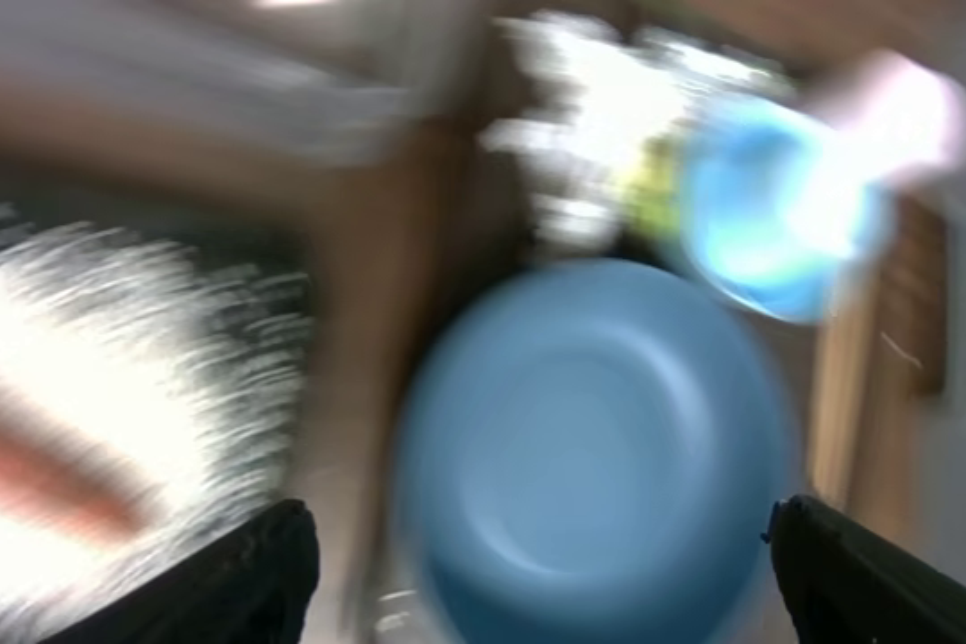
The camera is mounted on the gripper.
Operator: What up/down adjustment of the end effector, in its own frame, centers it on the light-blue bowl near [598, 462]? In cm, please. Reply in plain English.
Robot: The TCP, moving up or down in the gripper's frame to center on the light-blue bowl near [598, 462], needs to go 13.2 cm down.
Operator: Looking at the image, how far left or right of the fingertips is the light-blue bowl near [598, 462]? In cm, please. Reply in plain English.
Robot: Seen from the wrist camera, the light-blue bowl near [598, 462] is offset from the fingertips by 3.1 cm to the right.
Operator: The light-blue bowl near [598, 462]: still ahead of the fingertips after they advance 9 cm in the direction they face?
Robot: yes
